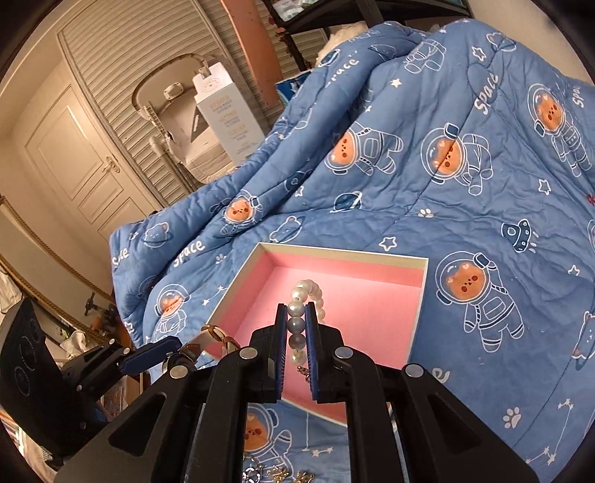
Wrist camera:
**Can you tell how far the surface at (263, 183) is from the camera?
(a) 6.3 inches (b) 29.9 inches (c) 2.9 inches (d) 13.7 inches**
(d) 13.7 inches

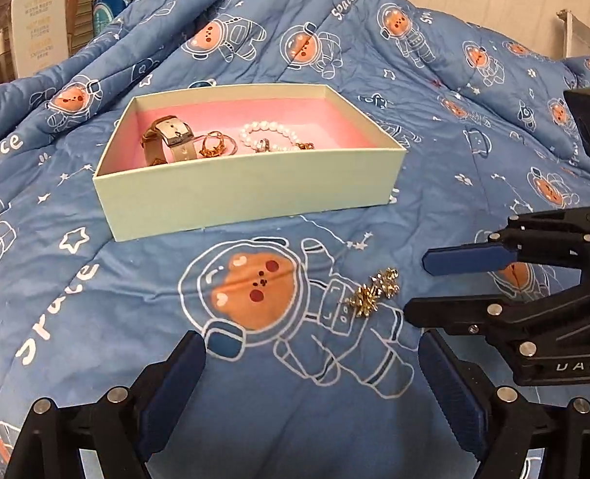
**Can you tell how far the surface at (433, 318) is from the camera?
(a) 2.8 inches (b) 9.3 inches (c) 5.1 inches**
(c) 5.1 inches

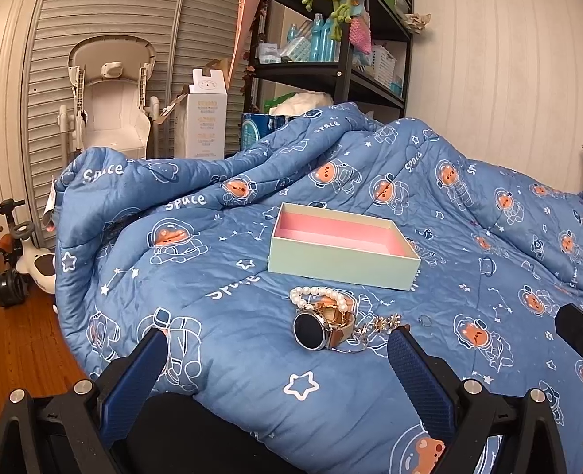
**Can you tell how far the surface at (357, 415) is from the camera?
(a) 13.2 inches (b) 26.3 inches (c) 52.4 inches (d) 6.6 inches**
(d) 6.6 inches

